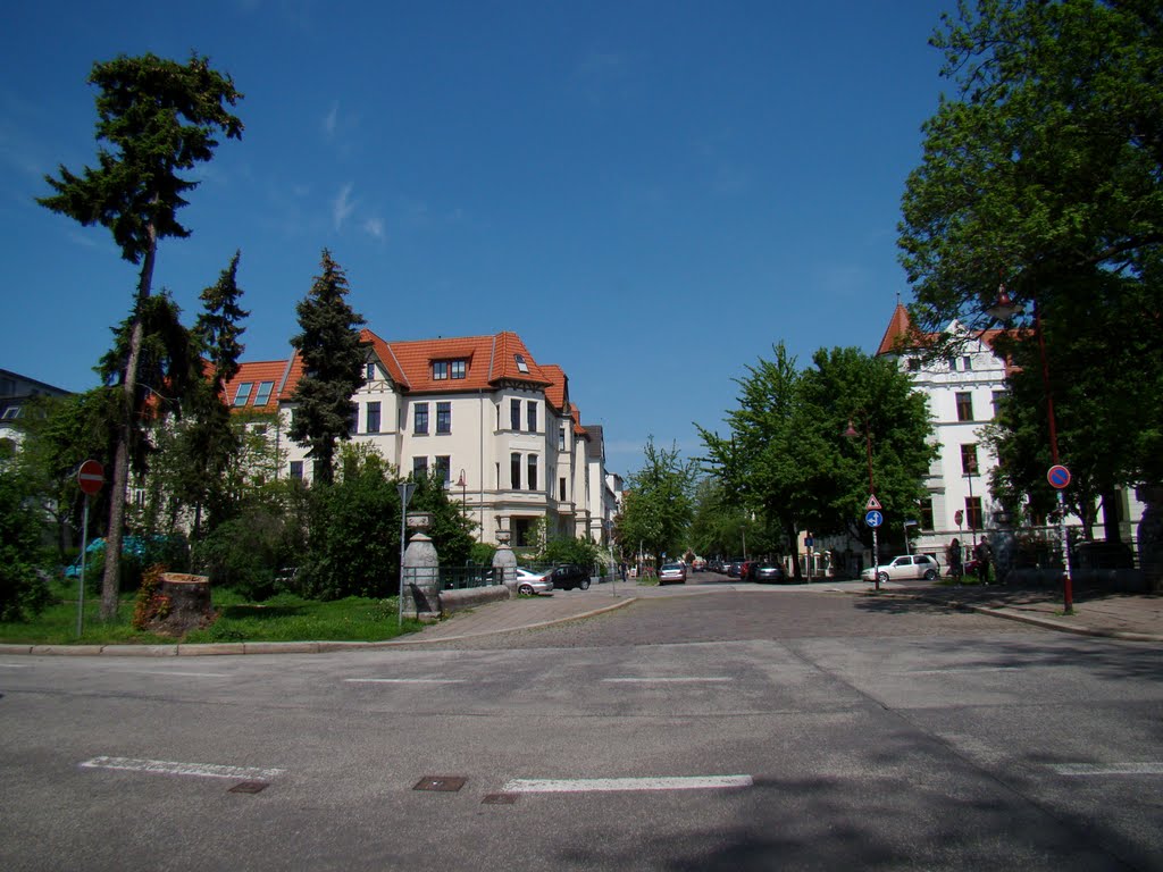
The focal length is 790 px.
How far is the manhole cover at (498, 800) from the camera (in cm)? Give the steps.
Endpoints: (482, 799), (518, 798)
Actual span ~ 21.7 cm
Span in pixels = sqrt((518 - 482)**2 + (799 - 798)**2) = 36 px
Distance = focal length * actual span / span in pixels = 790 * 21.7 / 36 = 476.2 cm
